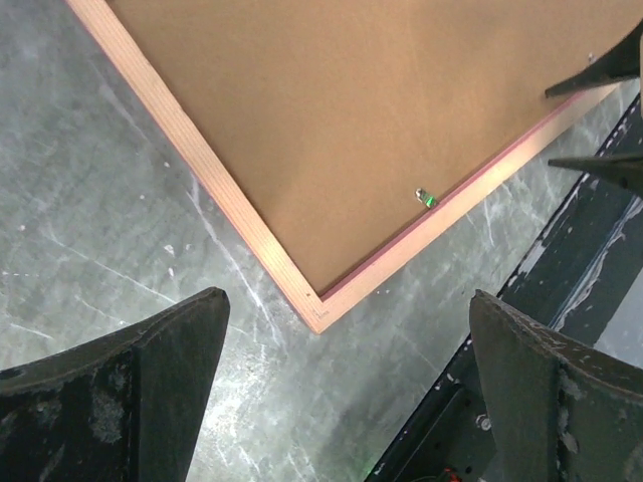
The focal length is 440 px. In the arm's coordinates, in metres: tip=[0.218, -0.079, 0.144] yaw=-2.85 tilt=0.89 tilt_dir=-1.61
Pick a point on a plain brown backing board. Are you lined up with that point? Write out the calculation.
Plain brown backing board: pixel (355, 100)
Where the gripper would land if lowered vertically: (280, 261)
Offset right in the picture ≈ 0.050 m
Offset up in the picture ≈ 0.101 m
Picture right, in the arm's axes = (cos(yaw), sin(yaw)) = (cos(-2.85), sin(-2.85)) = (-0.958, -0.287)
Picture up, in the arm's axes = (-sin(yaw), cos(yaw)) = (0.287, -0.958)
Move = offset right × picture right + offset up × picture up = 0.050 × (-0.958, -0.287) + 0.101 × (0.287, -0.958) = (-0.019, -0.111) m
New position = tip + move = (0.218, -0.079) + (-0.019, -0.111) = (0.199, -0.190) m
Distance to move = √((-0.019)² + (-0.111)²) = 0.113 m
Lined up (within 0.02 m)? 0.113 ≥ 0.02, so no
